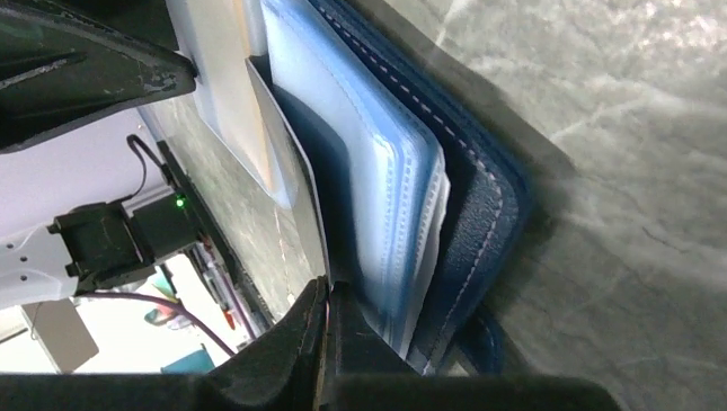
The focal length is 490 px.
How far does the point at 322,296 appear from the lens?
0.126 metres

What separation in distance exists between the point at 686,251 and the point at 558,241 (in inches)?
0.78

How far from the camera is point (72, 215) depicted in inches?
18.86

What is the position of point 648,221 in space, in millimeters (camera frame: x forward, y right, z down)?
(61, 35, 2)

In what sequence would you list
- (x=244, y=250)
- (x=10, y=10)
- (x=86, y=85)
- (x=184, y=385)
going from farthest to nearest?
(x=244, y=250) > (x=86, y=85) > (x=10, y=10) > (x=184, y=385)

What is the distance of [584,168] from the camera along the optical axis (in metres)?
0.066

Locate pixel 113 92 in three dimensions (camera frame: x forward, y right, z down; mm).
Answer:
(176, -91, -41)

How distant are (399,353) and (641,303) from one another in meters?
0.069

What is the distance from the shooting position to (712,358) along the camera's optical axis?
0.061 metres

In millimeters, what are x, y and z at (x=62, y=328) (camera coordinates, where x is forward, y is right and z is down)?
(1007, -643, 262)

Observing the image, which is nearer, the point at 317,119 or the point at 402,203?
the point at 402,203

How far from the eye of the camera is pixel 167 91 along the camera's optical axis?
180mm

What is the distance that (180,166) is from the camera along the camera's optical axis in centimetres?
55.6

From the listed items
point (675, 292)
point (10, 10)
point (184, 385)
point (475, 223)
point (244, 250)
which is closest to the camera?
point (184, 385)

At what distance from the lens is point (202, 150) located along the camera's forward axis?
0.357 m

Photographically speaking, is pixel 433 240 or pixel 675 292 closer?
pixel 675 292

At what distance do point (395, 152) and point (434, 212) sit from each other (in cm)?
1.3

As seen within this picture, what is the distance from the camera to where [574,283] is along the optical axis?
7.8cm

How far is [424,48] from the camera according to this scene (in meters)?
0.085

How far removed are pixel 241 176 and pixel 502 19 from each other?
0.732ft

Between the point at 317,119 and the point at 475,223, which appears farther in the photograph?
the point at 317,119

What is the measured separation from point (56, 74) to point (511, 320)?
0.548ft
